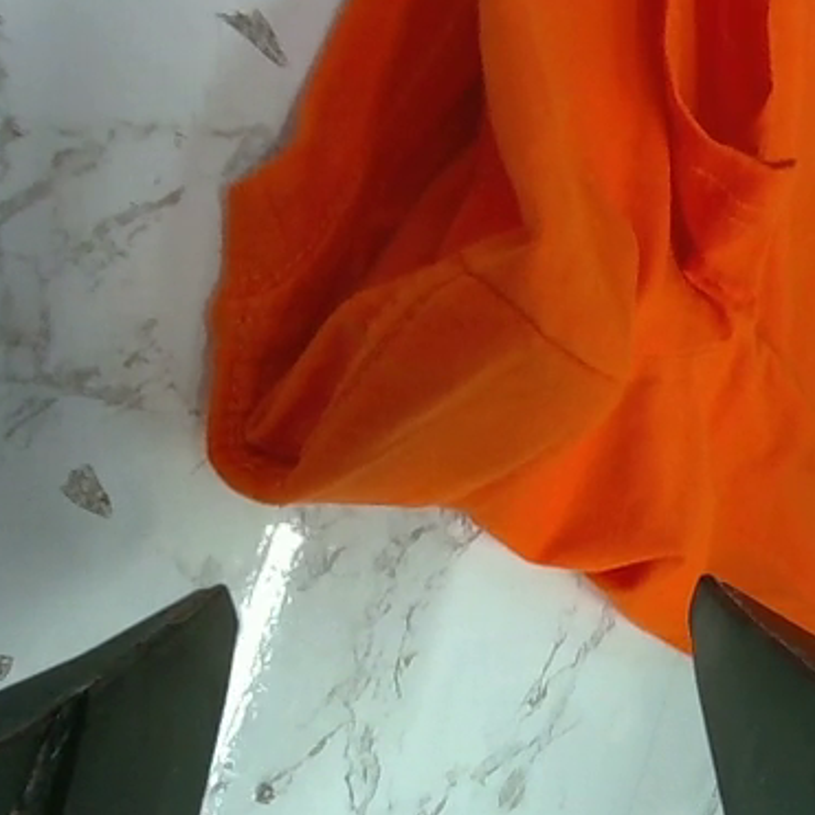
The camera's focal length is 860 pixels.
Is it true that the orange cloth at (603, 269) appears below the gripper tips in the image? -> no
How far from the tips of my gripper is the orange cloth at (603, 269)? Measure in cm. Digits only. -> 6.5
